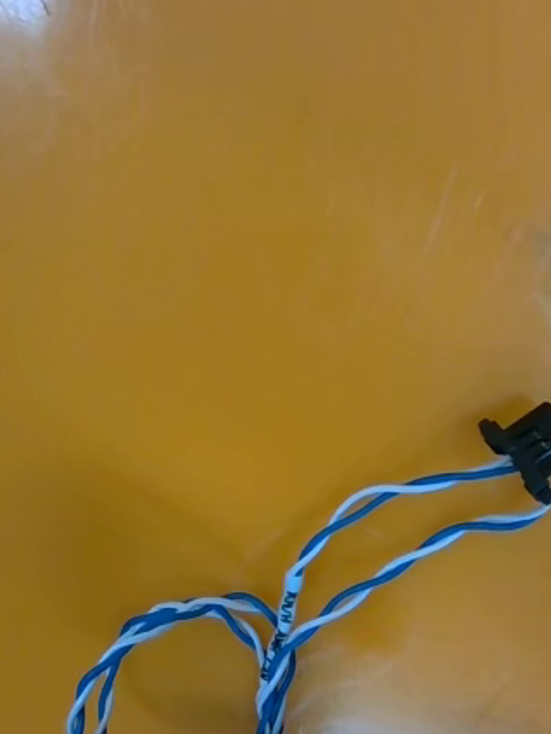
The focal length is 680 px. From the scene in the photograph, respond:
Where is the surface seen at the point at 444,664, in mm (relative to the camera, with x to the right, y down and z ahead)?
(29, 51, 114)

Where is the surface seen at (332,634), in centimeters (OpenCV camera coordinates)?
(1.0, 4.6, 11.3)

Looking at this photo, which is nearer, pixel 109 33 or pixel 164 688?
pixel 109 33

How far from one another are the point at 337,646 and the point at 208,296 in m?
0.063

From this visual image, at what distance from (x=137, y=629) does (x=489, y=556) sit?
6.0 cm

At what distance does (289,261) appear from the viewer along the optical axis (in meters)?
0.100

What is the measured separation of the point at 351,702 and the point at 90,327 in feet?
0.256

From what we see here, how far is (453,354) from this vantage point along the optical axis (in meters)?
0.102

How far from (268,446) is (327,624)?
3.3 centimetres

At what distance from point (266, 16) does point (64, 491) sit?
0.244ft

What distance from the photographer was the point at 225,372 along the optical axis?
0.339 feet

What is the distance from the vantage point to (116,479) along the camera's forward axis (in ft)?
0.351

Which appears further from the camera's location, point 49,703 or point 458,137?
point 49,703

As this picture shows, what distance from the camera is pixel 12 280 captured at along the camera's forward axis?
101 mm

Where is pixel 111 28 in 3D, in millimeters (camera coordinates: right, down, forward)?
(-22, -44, 94)

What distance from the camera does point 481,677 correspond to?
0.114 m

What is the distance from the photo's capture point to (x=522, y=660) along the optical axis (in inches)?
4.46

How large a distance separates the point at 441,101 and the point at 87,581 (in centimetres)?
9.1

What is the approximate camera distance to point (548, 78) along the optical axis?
95 millimetres

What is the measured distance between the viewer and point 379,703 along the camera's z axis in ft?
0.378
